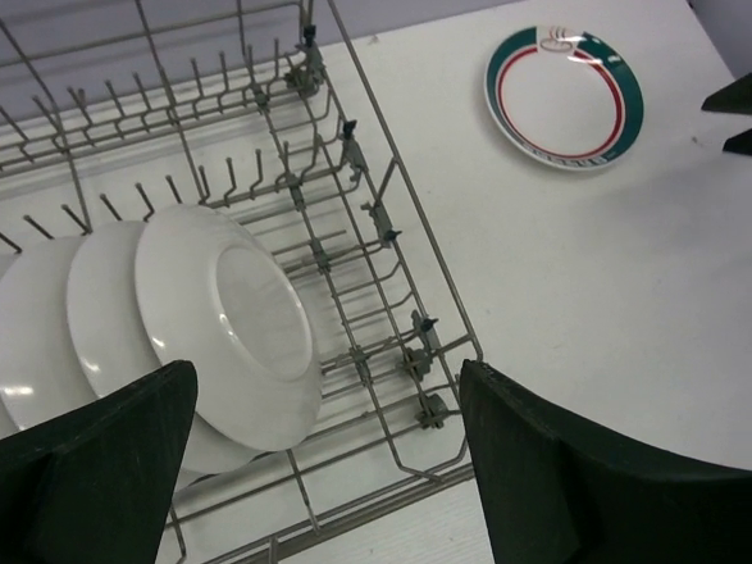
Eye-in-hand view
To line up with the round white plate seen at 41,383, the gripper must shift left.
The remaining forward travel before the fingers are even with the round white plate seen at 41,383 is 2.6 inches.
